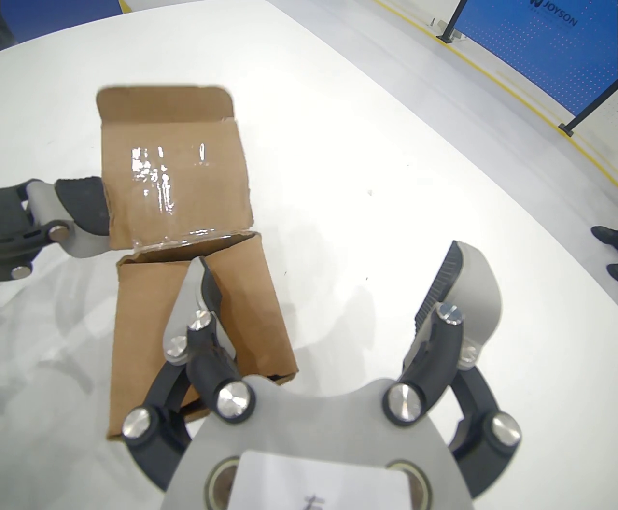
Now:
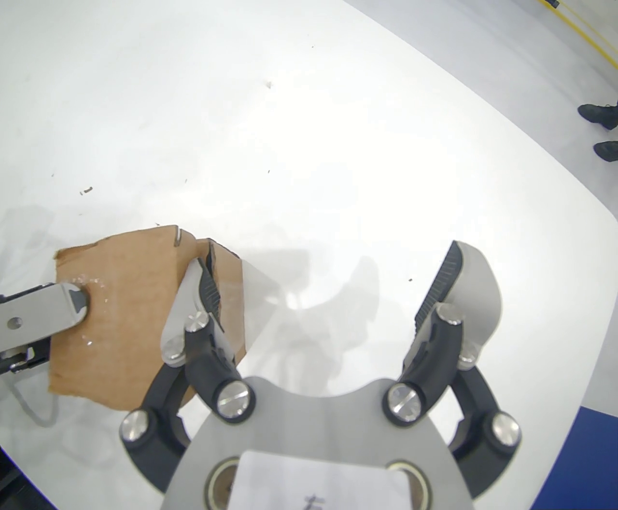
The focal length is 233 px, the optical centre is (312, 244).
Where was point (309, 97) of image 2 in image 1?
[406, 211]
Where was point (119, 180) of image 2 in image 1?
hidden
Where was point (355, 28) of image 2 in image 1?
[442, 155]
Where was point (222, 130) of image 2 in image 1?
[325, 227]
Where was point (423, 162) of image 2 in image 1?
[510, 294]
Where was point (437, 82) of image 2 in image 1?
[514, 216]
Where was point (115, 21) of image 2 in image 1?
[234, 99]
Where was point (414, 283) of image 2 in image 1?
hidden
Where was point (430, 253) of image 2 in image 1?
[522, 396]
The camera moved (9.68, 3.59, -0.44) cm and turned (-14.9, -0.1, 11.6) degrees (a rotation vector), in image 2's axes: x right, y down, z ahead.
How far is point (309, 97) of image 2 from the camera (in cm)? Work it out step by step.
In image 1: (406, 211)
Lens distortion: small
With the camera's turn undone = (406, 211) rotated by (14.9, 0.1, -11.6) degrees = (399, 125)
Shift in x = 399 - 309 = 90 px
Pixels from centre = 399 - 312 = 87 px
Depth = (focal length * move right - pixels from centre * move ahead) / shift = (233 * 9.68 - 87 * (-0.44)) / 90 = (2255.44 - (-38.28)) / 90 = 2293.72 / 90 = 25.5 cm
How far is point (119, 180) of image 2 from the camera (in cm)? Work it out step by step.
In image 1: hidden, so can't triangulate
Estimated depth ~ 20.8 cm
